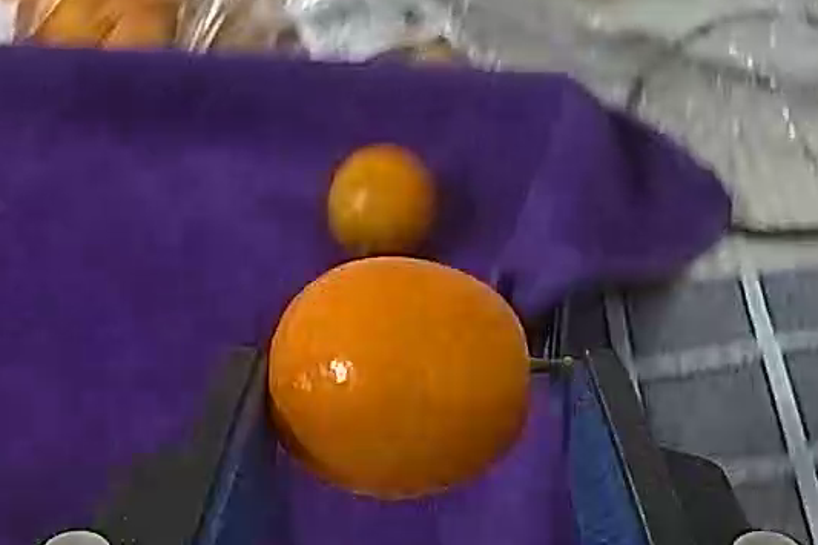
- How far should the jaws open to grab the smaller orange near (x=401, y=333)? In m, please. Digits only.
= 0.031
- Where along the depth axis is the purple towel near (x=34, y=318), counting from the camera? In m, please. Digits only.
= 0.278
